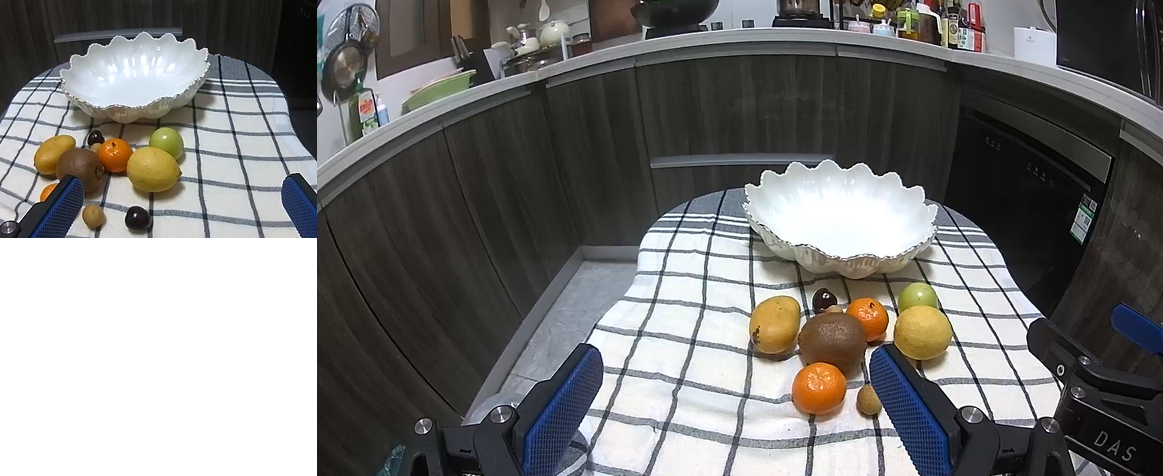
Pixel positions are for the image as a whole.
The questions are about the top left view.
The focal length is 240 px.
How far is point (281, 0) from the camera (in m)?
0.85
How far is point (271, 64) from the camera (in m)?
1.02
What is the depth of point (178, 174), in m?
0.27
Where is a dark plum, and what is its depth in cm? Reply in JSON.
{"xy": [137, 217], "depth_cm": 23.2}
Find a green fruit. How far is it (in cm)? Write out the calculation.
Pixel: (166, 142)
Endpoints: (153, 132), (184, 150)
Size in the image = √((184 − 153)² + (150 − 132)²) = 36 px
True size ≈ 4.6 cm
Distance = focal length × true size ÷ size in the image = 240 × 4.6 ÷ 36 = 30.7 cm
